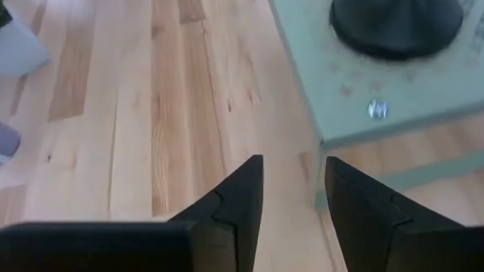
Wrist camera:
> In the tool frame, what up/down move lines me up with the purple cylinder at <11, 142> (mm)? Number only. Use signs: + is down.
81
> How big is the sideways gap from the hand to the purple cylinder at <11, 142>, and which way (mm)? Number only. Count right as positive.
-310
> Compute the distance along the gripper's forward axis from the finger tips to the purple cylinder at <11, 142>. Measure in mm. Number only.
194
